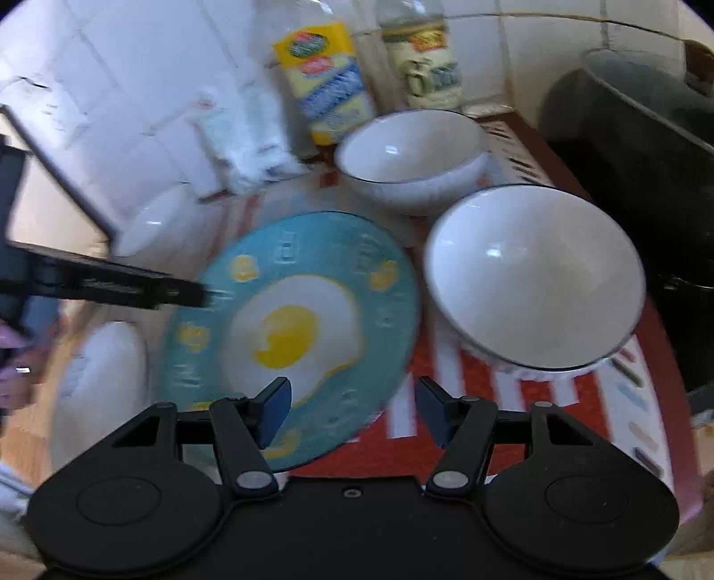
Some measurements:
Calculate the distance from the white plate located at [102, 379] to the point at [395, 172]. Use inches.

That's roughly 13.6 in.

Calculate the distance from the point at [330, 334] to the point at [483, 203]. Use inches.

That's roughly 5.3 in.

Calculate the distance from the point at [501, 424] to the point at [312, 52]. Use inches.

That's roughly 12.7 in.

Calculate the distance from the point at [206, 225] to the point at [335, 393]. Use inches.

That's roughly 11.6 in.

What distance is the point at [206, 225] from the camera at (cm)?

It's about 38.0 cm away.

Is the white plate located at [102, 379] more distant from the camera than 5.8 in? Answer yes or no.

yes

